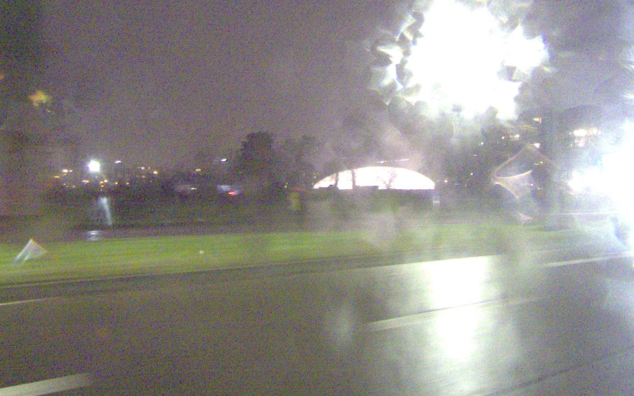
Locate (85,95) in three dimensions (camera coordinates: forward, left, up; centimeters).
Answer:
(1924, 1015, 432)

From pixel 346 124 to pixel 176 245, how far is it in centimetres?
2188

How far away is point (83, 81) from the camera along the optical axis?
19.0 m

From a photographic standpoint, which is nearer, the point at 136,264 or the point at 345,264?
the point at 136,264

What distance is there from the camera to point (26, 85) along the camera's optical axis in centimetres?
2395

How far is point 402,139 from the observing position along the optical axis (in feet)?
97.6

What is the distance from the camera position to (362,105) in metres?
29.7

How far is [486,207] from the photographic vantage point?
34.9 metres

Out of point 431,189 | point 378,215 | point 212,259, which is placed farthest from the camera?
point 431,189

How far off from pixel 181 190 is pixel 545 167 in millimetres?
42968

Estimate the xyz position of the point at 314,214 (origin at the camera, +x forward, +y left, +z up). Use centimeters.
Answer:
(2502, 16, -89)

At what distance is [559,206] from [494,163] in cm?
2346

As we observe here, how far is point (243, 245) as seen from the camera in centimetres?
953

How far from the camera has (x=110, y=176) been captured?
31177 mm

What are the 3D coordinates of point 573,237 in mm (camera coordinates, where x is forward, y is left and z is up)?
(12930, -7057, -1037)

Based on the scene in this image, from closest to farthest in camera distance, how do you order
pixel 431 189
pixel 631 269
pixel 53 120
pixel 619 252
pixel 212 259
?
pixel 212 259
pixel 631 269
pixel 619 252
pixel 53 120
pixel 431 189

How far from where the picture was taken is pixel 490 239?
36.6 feet

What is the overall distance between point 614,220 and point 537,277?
45.9 ft

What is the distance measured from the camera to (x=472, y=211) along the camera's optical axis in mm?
32399

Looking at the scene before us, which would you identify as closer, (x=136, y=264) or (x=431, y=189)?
(x=136, y=264)

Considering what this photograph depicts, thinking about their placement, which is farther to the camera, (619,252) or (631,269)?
(619,252)

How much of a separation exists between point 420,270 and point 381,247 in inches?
48.5

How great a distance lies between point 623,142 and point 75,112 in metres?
55.3
